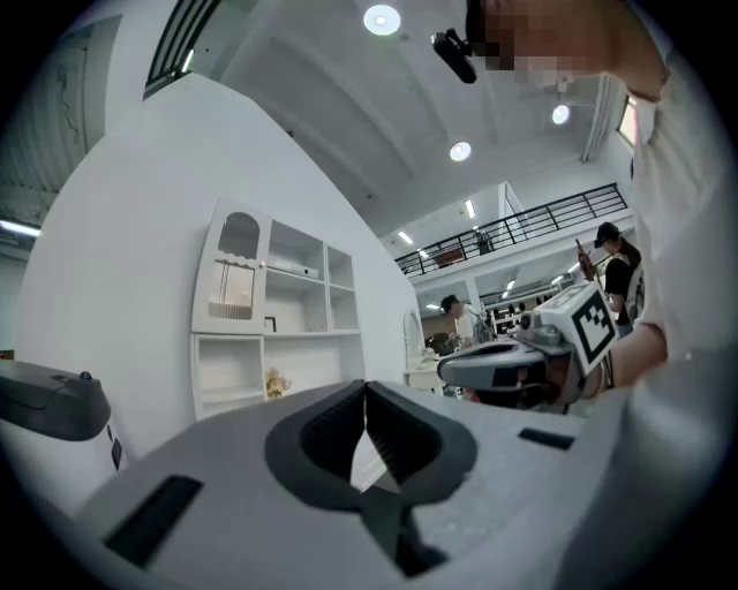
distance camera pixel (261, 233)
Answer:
The camera sees pixel (261, 233) at a depth of 0.78 m.
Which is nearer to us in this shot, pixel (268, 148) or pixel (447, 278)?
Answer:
Measured from the camera, the closer of pixel (268, 148) and pixel (447, 278) is pixel (268, 148).
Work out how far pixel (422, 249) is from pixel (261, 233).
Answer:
The distance of pixel (422, 249) from pixel (261, 233) is about 5.20 m.
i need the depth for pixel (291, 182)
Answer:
From the viewpoint of this photo, pixel (291, 182) is 1.36 m away.
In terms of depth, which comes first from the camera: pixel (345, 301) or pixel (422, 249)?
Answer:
Of pixel (345, 301) and pixel (422, 249), nearest the camera position is pixel (345, 301).
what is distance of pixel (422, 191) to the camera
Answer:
From the viewpoint of this photo, pixel (422, 191) is 5.16 m away.
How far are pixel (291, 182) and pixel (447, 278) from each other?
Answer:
A string stretched from pixel (291, 182) to pixel (447, 278) would measure 4.38 m.
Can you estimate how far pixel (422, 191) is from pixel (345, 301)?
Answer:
The segment joining pixel (345, 301) and pixel (422, 191) has a length of 5.56 m.
